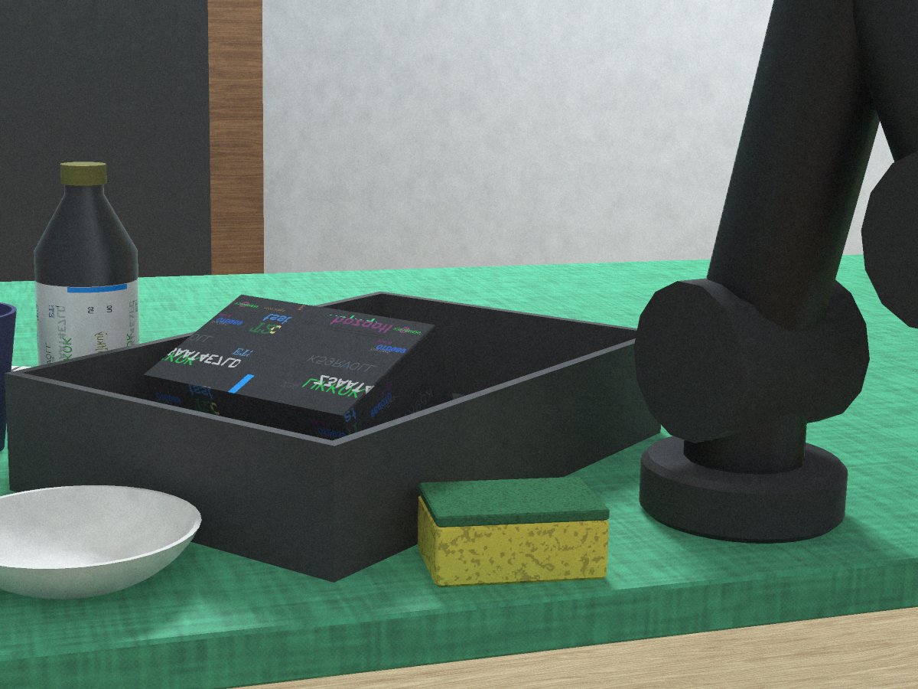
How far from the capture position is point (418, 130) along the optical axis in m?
4.616

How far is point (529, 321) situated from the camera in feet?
3.729

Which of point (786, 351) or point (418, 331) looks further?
point (418, 331)

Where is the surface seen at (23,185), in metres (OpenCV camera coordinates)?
(-0.709, -0.258, 2.426)

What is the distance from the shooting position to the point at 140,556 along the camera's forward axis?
73.6 centimetres

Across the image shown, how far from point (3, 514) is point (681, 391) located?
0.391 meters

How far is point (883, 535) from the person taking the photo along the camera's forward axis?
881 millimetres

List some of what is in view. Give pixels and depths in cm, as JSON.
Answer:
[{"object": "box", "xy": [304, 368], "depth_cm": 92.2}, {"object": "bowl", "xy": [89, 539], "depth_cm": 82.6}]

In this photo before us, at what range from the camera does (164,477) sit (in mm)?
850

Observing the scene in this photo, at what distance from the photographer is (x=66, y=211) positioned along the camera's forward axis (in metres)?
0.991

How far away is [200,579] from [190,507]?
0.043 m

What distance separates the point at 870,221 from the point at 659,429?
33.3 centimetres

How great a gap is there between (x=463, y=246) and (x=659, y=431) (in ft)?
11.538

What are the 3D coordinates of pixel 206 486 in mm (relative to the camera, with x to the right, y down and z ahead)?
(-141, 79, 831)

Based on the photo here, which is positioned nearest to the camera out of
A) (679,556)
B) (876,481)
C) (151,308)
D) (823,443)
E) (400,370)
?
(679,556)

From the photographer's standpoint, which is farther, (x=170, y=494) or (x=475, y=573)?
(x=170, y=494)

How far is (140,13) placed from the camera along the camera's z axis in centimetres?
242.8

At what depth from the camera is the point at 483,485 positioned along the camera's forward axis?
829 mm
